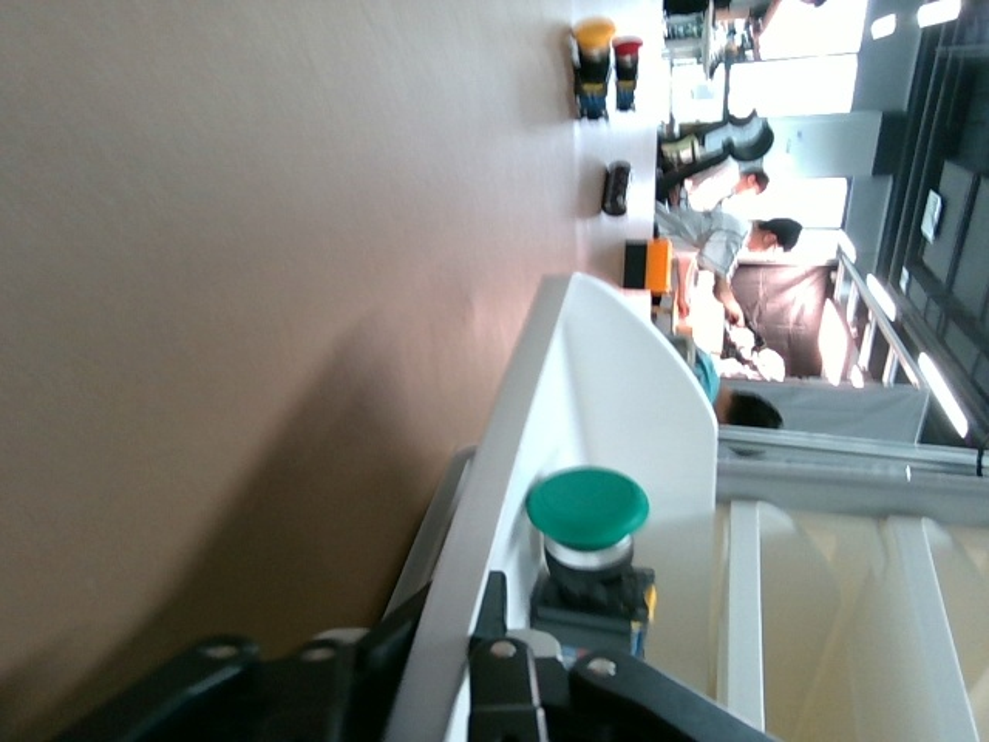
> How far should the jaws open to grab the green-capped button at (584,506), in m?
0.038 meters.
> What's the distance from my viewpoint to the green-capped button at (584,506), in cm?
18.9 centimeters.
